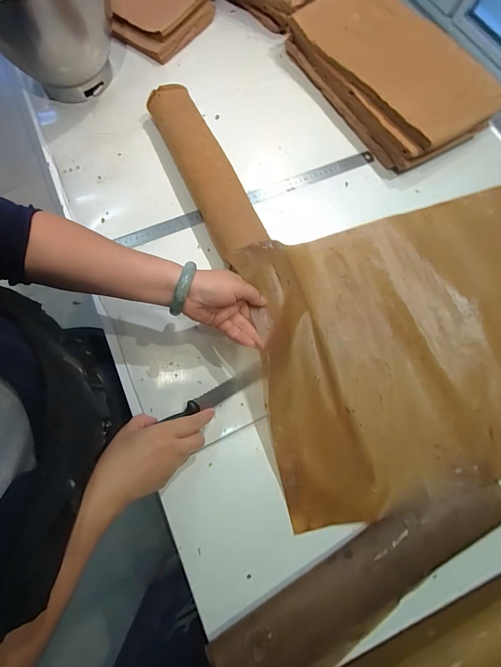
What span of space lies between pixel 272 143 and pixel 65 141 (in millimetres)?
401

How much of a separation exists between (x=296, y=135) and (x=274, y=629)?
0.74 metres

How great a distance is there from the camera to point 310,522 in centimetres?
47.5

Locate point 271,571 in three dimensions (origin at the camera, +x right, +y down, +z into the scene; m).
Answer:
(0.022, 0.294, 0.456)

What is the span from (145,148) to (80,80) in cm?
17.6

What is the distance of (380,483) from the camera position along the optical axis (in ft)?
1.56

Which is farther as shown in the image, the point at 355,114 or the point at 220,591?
the point at 355,114

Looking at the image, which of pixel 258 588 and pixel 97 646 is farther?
pixel 97 646

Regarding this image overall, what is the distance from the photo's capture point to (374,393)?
0.51 m

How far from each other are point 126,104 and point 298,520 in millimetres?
782

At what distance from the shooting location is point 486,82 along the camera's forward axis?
1.844 ft

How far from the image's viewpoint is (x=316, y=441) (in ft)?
1.55

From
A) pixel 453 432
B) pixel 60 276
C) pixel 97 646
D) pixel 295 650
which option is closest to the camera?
pixel 60 276

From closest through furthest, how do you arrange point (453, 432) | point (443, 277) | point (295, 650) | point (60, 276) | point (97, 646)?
1. point (60, 276)
2. point (295, 650)
3. point (453, 432)
4. point (443, 277)
5. point (97, 646)

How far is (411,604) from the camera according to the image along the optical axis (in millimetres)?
476

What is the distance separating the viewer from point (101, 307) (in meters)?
0.50

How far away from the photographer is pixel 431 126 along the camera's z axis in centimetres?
54.3

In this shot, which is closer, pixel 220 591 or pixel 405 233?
pixel 220 591

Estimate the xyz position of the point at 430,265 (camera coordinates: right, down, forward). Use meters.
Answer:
(0.290, -0.116, 0.555)

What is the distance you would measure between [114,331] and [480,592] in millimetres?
597

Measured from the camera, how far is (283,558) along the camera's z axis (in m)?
0.46

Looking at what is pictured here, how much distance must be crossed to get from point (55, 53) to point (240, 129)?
1.121ft

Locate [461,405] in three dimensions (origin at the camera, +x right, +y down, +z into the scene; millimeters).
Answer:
(289, 93, 502)
